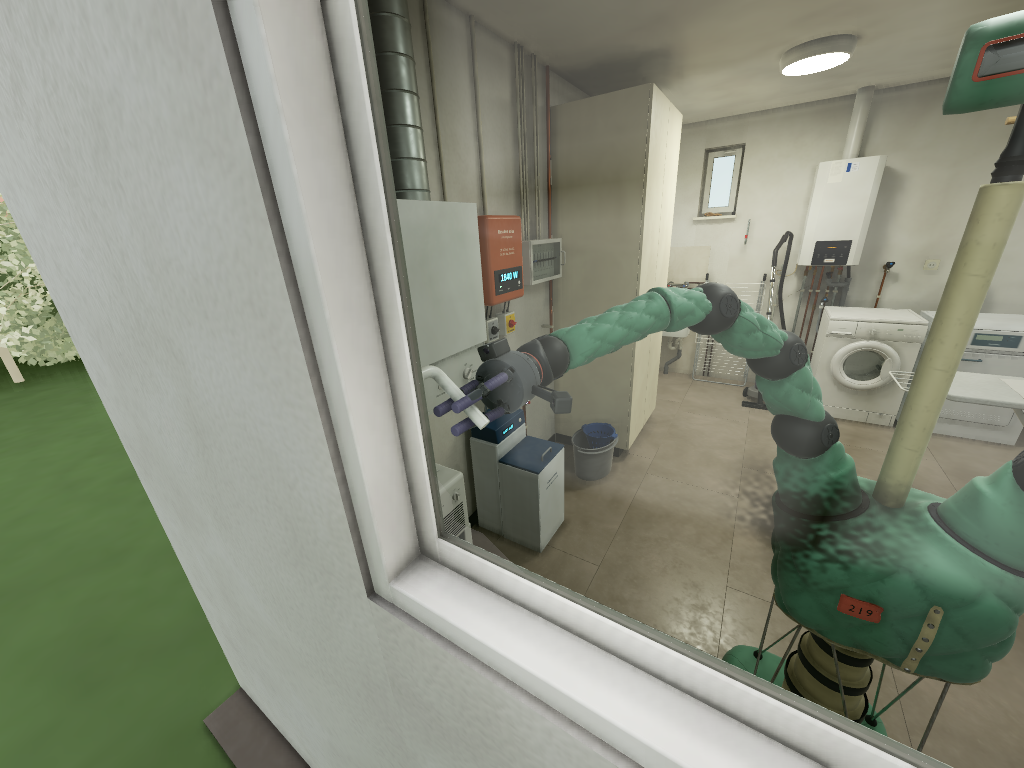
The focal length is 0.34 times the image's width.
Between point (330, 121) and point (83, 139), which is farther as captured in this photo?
point (83, 139)

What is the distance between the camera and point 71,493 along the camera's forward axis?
9.341 ft

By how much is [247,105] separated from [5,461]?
5.262 metres

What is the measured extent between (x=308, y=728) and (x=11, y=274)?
8774 mm

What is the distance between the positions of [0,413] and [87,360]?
5918mm

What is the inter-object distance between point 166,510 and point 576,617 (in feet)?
4.152

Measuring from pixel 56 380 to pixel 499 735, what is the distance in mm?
8255

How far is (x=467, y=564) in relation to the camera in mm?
497

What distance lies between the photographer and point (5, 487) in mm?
2969

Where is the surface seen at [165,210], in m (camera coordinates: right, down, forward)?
(-0.414, -0.207, 0.459)

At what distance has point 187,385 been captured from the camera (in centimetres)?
63.2

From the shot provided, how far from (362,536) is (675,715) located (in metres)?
0.386

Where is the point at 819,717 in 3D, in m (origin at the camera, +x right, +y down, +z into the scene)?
(0.246, 0.267, 0.307)

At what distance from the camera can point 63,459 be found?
3.334m

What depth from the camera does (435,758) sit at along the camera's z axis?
0.600m

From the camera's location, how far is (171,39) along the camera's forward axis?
339 mm

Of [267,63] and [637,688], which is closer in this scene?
[267,63]

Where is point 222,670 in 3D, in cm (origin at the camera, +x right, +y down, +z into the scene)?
(-120.3, 119.1, 159.4)

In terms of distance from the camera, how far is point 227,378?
531mm

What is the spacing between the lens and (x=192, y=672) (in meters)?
1.593

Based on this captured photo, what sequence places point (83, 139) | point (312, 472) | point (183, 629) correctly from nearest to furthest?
point (312, 472) → point (83, 139) → point (183, 629)

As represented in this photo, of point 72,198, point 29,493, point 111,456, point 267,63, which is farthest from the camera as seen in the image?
point 111,456

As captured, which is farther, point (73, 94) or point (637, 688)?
point (73, 94)
